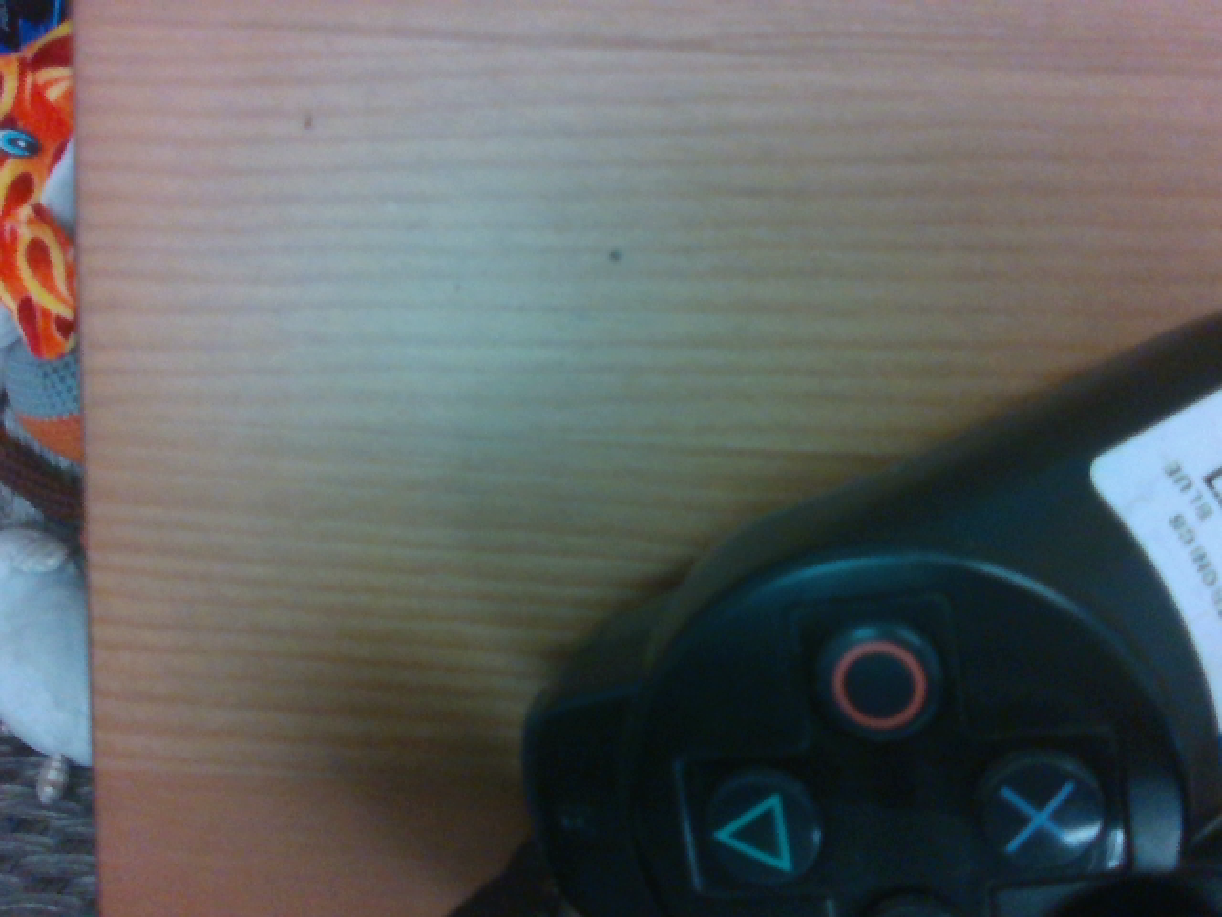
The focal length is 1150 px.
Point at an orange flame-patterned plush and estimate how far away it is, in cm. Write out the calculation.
Pixel: (35, 75)
Edge pixels: (38, 41), (38, 356)
Span in pixels = 356 - 41 = 315 px
Actual span ~ 12.9 cm
Distance from the camera = focal length * actual span / span in pixels = 1150 * 12.9 / 315 = 47.1 cm
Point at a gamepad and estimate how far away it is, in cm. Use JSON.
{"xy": [930, 696], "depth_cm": 9.0}
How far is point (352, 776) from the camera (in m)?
0.138
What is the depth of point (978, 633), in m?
0.089
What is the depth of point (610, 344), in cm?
13.0
